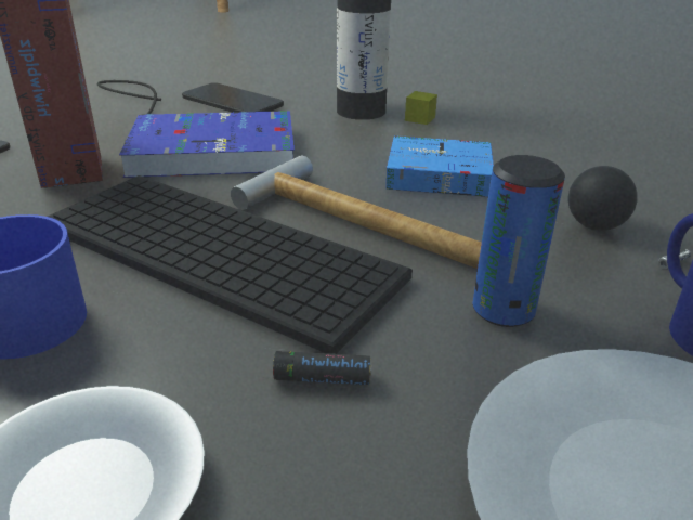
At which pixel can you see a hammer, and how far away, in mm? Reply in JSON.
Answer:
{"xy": [353, 210], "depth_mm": 656}

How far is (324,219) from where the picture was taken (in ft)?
2.23

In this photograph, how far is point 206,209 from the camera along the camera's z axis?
2.161 ft

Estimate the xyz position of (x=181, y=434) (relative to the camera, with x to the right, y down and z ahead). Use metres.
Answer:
(-0.105, 0.111, 0.402)

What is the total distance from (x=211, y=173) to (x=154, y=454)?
43.7 cm

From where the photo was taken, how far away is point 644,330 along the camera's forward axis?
0.52 metres

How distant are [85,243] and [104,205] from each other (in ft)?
0.20

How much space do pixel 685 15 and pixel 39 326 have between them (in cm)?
173.6

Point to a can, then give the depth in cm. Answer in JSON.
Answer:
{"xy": [517, 238], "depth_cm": 47.8}

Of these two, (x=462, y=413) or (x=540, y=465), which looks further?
(x=462, y=413)

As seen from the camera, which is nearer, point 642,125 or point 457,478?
point 457,478

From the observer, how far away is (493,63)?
1.22 meters

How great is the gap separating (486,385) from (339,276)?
0.16m

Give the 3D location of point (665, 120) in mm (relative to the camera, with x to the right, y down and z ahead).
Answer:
(481, -210, 957)

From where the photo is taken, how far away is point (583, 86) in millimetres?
1101

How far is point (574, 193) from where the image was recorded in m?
0.65

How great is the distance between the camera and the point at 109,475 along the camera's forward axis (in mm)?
390

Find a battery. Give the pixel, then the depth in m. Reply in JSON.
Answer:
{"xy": [322, 367], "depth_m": 0.455}

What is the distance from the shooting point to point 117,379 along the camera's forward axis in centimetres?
46.7

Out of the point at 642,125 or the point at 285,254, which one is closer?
the point at 285,254

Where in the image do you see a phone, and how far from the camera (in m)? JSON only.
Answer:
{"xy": [232, 99], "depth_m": 0.990}
